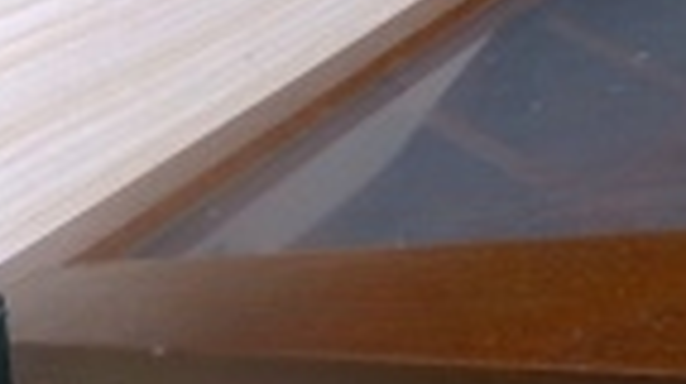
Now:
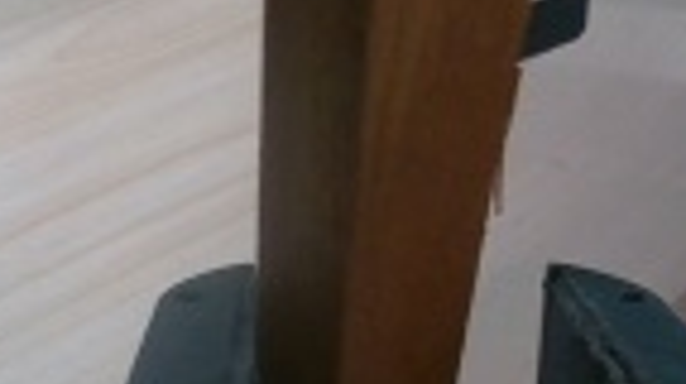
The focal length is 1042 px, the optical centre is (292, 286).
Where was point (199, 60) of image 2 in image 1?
out of view
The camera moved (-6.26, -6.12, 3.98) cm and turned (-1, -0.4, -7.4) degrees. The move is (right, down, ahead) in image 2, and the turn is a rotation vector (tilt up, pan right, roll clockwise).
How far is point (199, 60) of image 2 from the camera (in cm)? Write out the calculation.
Same point in image 1: out of view, so can't triangulate
Depth by eye ~ 30.9 cm
